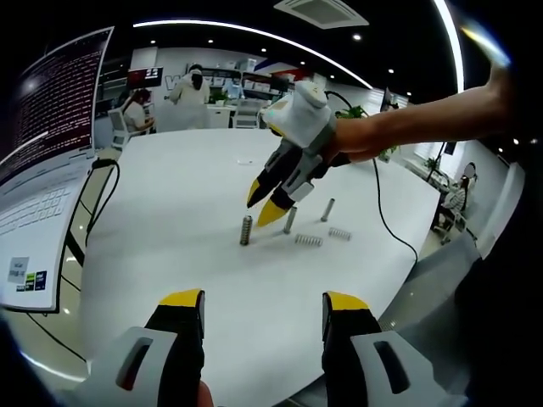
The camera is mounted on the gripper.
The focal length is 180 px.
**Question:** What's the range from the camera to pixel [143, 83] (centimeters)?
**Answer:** 189.0 centimeters

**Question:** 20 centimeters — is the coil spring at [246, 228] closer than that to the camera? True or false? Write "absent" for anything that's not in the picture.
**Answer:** false

